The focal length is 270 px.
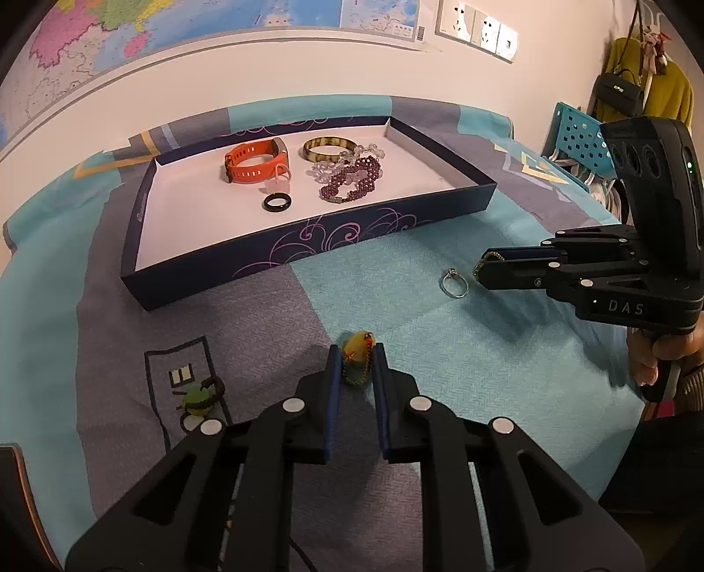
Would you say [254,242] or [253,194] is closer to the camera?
[254,242]

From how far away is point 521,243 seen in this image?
210mm

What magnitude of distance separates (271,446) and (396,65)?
1.613 ft

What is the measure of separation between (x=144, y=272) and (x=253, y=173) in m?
0.137

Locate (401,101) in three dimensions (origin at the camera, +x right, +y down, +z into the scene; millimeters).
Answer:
(77, -303, 373)

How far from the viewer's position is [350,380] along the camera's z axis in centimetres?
12.2

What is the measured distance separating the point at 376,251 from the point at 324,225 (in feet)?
0.141

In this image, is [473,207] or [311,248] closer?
[311,248]

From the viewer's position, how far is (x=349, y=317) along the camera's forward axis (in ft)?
0.482

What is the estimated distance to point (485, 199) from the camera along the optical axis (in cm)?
22.2

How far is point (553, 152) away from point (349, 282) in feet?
3.152

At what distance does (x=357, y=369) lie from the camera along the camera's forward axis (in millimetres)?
122

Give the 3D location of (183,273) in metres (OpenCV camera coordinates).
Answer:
(-0.095, -0.005, 0.129)

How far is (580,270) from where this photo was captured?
0.342 ft

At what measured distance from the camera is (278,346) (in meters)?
0.131

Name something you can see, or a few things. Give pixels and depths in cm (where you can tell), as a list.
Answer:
- navy tray (307, 246): 16.3 cm
- yellow charm (357, 347): 12.5 cm
- ring (454, 281)

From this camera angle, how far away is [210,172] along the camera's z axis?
0.231m
